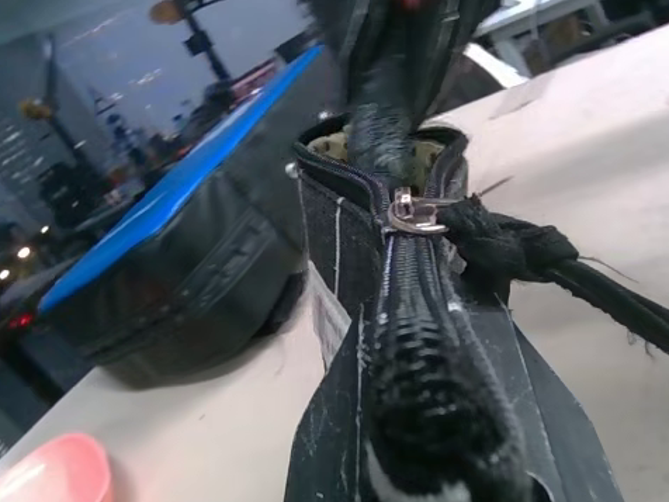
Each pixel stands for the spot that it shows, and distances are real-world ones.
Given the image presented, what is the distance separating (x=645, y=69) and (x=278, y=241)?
35.4cm

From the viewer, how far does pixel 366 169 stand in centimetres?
13.8

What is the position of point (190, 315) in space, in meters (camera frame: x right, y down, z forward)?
(-0.096, 0.044, 0.382)

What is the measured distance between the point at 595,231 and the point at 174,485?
0.282 metres

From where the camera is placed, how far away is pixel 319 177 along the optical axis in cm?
13.1

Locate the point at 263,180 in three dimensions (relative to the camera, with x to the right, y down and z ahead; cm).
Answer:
(-5.3, -5.3, 43.3)

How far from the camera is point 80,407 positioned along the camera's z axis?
1.677ft

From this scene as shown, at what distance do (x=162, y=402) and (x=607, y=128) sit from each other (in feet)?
1.305

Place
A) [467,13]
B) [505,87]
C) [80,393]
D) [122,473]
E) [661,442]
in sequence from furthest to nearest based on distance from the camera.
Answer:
1. [505,87]
2. [80,393]
3. [122,473]
4. [661,442]
5. [467,13]

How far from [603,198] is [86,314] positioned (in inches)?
14.27

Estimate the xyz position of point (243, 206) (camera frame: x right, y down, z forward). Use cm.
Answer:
(-6.5, -3.2, 41.0)

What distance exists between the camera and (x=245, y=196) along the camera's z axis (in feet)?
1.355

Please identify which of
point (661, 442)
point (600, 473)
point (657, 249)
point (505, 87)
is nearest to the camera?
point (600, 473)

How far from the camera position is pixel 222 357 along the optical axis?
403mm

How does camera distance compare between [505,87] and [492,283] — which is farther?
[505,87]

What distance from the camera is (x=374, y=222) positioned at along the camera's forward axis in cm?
9.1

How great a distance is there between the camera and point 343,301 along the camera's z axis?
12.8cm

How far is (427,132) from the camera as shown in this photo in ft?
0.467

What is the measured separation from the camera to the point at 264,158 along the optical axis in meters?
0.442

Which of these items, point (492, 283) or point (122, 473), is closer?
point (492, 283)

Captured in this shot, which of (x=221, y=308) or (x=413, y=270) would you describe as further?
(x=221, y=308)

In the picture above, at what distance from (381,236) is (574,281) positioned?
1.13 inches
